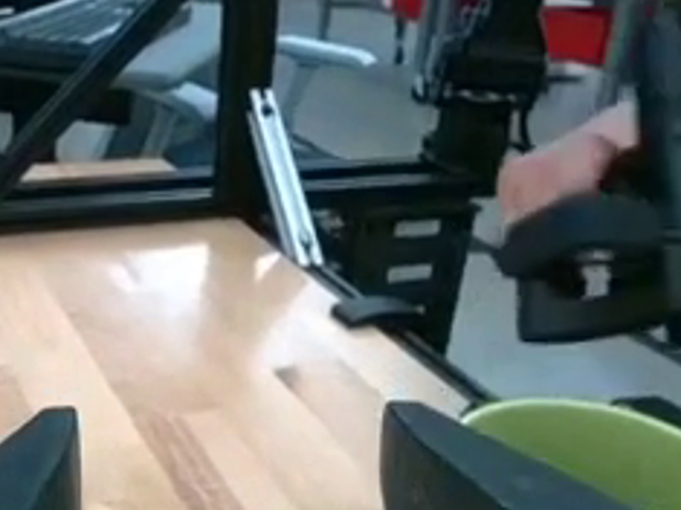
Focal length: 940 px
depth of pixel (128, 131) approximately 40.0 inches
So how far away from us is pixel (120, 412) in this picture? approximately 18.7 inches
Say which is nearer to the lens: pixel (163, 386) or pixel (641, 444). pixel (641, 444)
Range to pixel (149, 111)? approximately 40.3 inches
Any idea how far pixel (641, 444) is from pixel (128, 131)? approximately 31.3 inches
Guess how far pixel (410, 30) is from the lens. approximately 168.6 inches
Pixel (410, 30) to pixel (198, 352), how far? approximately 153.3 inches
